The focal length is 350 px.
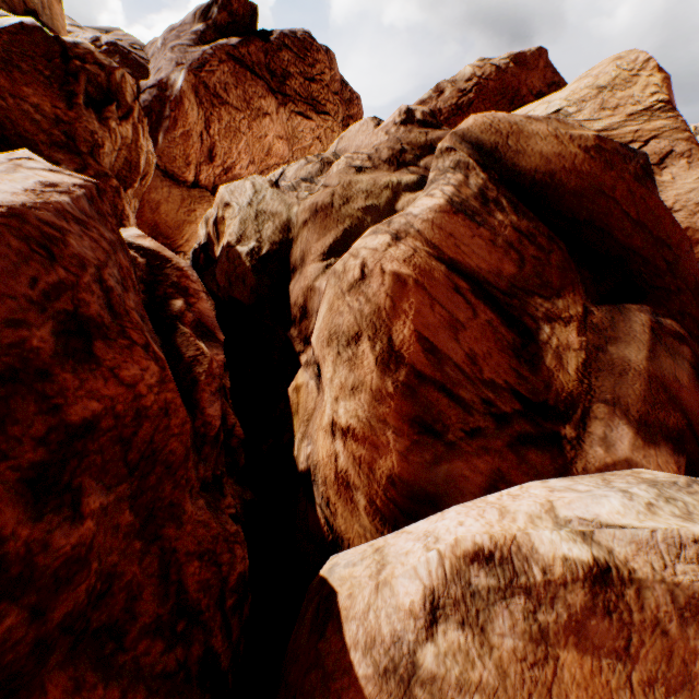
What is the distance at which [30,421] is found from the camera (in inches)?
86.6

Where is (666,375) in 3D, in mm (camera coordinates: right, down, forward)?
(5482, 443, 6039)

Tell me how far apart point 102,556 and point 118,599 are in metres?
0.50

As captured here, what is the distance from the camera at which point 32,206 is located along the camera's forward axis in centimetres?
252

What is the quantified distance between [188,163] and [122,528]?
27489 millimetres

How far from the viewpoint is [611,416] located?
565cm

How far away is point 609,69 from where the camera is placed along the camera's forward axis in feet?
107

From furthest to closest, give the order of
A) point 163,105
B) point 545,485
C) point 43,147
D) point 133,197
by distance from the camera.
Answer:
point 163,105 → point 133,197 → point 43,147 → point 545,485

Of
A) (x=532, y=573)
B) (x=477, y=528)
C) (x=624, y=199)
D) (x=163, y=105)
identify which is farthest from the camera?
(x=163, y=105)

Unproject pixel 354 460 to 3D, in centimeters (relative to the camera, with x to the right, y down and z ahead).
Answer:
(7, 161, 507)

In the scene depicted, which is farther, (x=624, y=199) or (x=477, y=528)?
(x=624, y=199)

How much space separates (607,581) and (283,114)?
32.7 m

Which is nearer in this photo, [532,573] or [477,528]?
[532,573]

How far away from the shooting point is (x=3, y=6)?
935cm

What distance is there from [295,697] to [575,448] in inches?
200

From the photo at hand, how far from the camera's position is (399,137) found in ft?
35.6

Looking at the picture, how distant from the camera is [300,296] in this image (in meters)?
8.72

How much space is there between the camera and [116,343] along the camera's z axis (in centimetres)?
301

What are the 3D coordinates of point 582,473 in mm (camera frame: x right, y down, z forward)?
(3643, 1937, 5461)

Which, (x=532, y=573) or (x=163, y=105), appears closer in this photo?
(x=532, y=573)

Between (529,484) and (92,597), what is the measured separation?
13.5ft

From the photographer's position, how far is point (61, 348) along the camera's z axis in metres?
2.46

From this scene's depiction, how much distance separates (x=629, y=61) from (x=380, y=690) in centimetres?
4875
